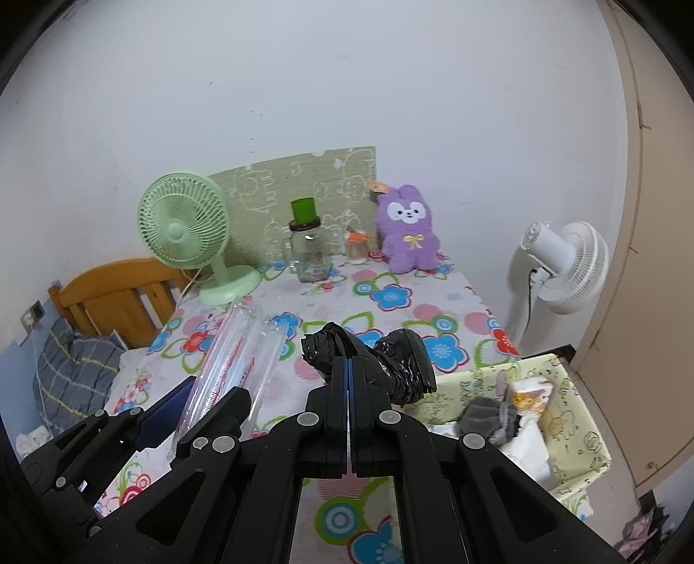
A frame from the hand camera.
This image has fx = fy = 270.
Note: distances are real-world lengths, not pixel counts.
Could you work out the distance between the point at (554, 156) and the point at (156, 190)?
Answer: 106.3 centimetres.
What's the distance to the point at (217, 442) from the camera position?
Answer: 6.3 centimetres.
What's the distance to the point at (449, 232) from the camera position?
Answer: 70.8 centimetres.
how far away is the point at (451, 181) from the camera in this shot
Answer: 62.8 centimetres.
